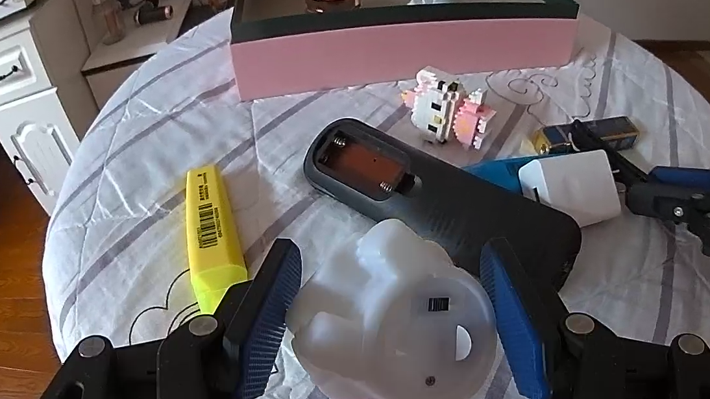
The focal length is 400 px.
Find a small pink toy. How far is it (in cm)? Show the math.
Position in the image: (441, 108)
Edges: (432, 141), (458, 80)
Size in the image = √((458 - 432)² + (141 - 80)²) = 66 px
Actual size ≈ 4.1 cm
Depth = focal length × actual size / size in the image = 400 × 4.1 / 66 = 24.8 cm
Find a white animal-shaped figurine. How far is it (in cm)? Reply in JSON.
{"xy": [394, 327], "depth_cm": 8.9}
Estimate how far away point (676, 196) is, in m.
0.16
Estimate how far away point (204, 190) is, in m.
0.19
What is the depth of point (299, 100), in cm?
27.6
